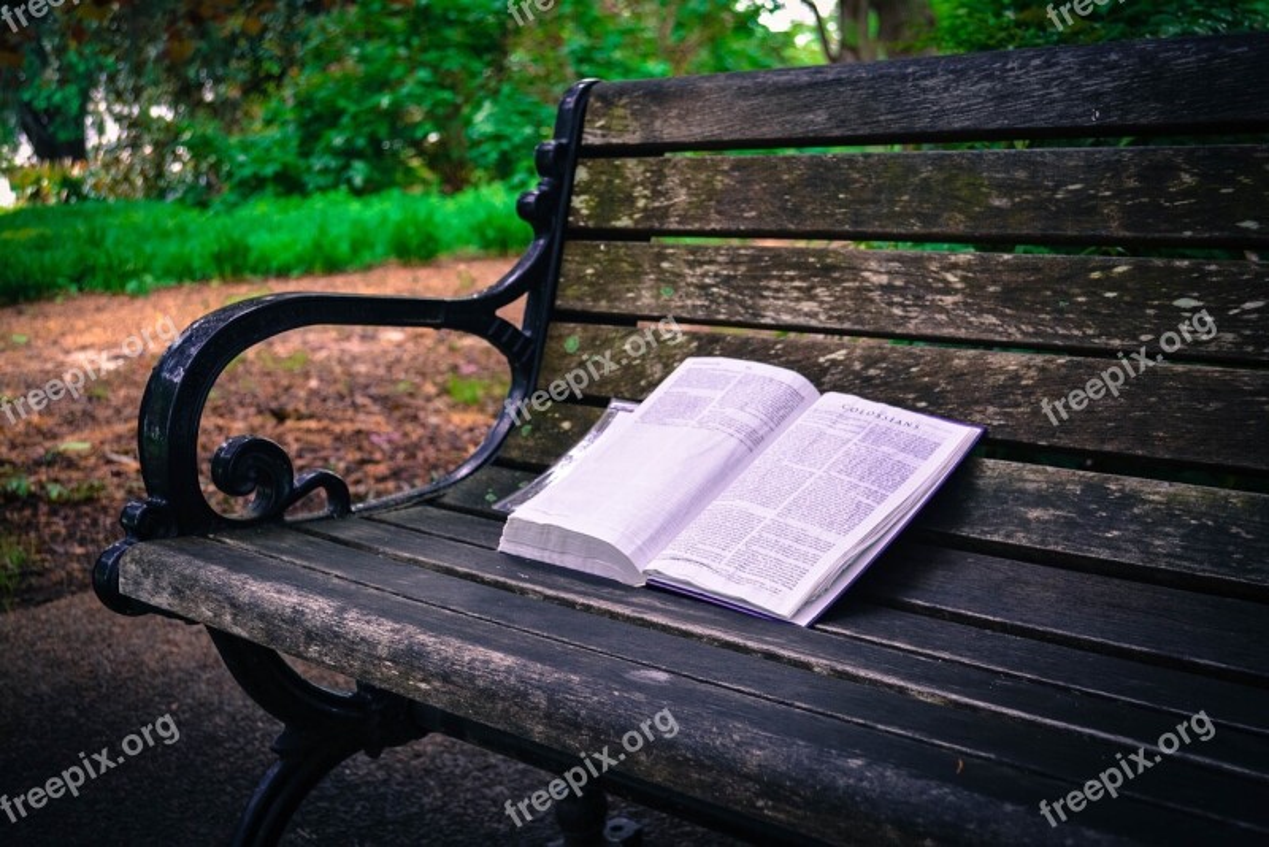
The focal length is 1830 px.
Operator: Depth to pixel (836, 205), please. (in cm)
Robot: 154.8 cm.
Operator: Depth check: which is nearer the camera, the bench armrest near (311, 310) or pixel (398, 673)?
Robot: Pixel (398, 673).
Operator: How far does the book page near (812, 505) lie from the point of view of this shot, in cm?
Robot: 134.3 cm.
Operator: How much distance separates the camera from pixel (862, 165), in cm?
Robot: 153.3 cm.
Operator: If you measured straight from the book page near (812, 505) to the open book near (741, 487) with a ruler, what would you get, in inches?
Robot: 2.5 in.
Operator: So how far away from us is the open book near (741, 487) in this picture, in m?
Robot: 1.380 m.
